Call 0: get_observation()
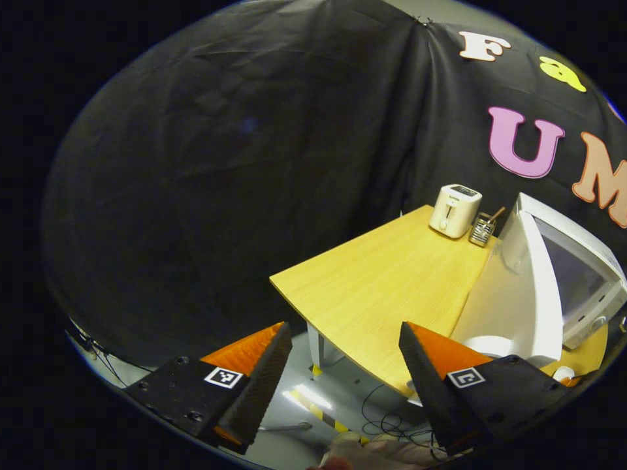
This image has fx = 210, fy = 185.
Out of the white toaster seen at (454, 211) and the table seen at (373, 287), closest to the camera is the table.
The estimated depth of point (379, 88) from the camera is 19.0 inches.
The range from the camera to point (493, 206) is 23.1 inches.
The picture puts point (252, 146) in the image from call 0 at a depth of 15.9 inches.
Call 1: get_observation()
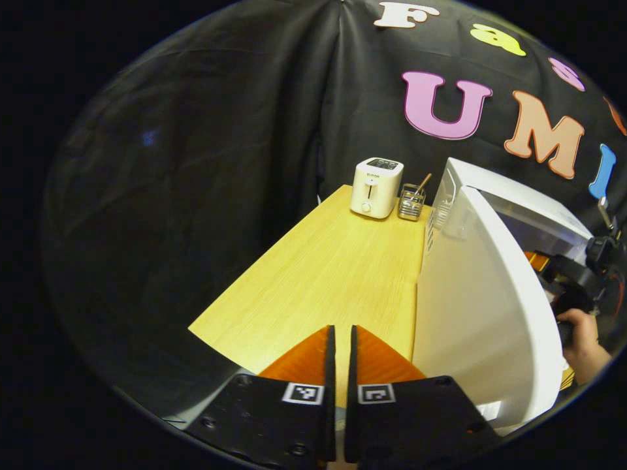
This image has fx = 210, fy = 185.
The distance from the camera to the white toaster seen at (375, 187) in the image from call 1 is 21.3 inches.
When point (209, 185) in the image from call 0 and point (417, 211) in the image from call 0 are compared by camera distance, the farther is point (417, 211) in the image from call 0.
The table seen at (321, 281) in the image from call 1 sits 15.1 inches from the camera.
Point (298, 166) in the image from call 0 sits 19.5 inches from the camera.
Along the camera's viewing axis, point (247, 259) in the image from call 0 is 21.3 inches out.
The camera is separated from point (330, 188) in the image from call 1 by 34.6 inches.
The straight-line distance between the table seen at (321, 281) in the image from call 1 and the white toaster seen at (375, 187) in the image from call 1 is 13.1 inches.
